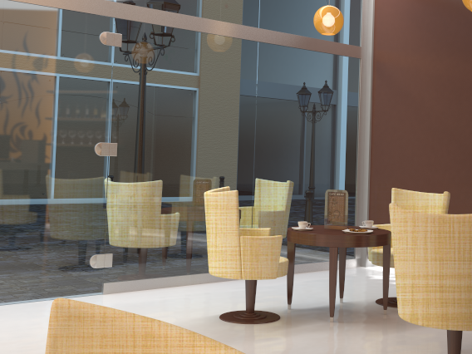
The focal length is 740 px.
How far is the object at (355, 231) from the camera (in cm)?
599.5
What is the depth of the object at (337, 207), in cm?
622.7
